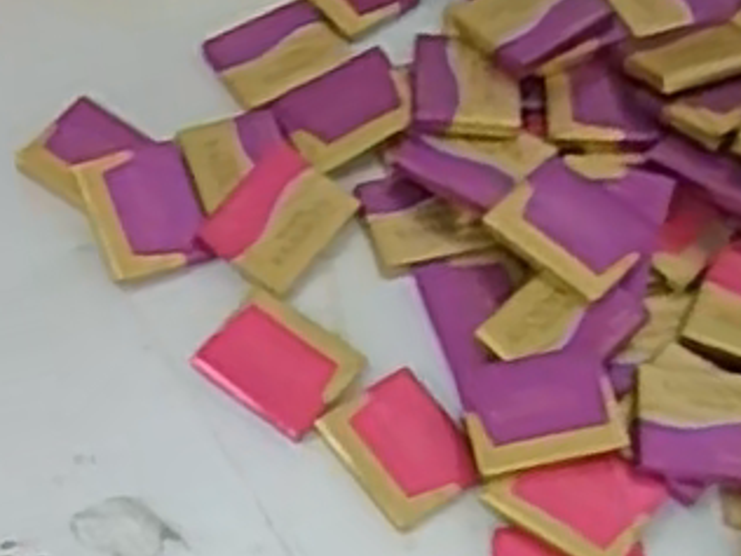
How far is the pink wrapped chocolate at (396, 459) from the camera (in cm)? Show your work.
Edge pixels: (360, 391), (449, 504)
Real size ≈ 3.9 cm
Size in the image = √((449 - 360)² + (504 - 391)²) = 144 px
Focal length ≈ 1380 px
Distance from the camera = focal length · real size / size in the image = 1380 · 3.9 / 144 = 37.4 cm
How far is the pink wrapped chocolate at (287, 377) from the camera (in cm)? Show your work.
Edge pixels: (222, 323), (335, 403)
Real size ≈ 3.9 cm
Size in the image = √((335 - 222)² + (403 - 323)²) = 138 px
Distance from the camera = focal length · real size / size in the image = 1380 · 3.9 / 138 = 39.0 cm
